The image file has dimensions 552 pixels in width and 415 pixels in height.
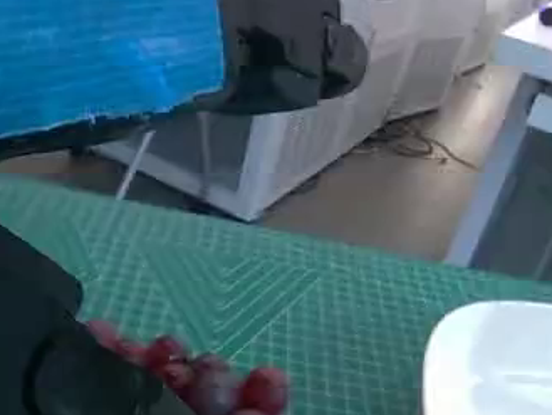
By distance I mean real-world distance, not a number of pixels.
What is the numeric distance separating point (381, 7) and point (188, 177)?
87.8 centimetres

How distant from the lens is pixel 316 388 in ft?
1.049

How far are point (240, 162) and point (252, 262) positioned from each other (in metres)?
1.599

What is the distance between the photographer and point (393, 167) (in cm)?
282.2

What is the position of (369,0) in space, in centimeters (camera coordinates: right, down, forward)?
(29.6, -65.6, 213.8)

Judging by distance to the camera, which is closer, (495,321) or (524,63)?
(495,321)

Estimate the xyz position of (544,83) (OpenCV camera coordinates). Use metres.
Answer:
(0.497, -0.230, 1.259)

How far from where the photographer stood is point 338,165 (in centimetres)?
269.3

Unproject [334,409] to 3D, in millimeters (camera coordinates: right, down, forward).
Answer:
(28, 95, 311)

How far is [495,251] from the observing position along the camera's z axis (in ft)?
5.391

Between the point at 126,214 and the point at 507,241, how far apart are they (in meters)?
1.371

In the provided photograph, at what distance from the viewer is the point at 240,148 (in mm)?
1975

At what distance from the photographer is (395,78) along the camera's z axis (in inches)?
111.78

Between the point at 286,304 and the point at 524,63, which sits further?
the point at 524,63

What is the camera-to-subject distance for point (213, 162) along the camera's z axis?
202.8 cm

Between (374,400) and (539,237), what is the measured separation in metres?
1.399

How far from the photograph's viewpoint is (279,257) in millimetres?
419

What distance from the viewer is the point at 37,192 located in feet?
1.373

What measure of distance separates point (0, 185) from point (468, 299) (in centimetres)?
31.2

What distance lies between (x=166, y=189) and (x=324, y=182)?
669mm
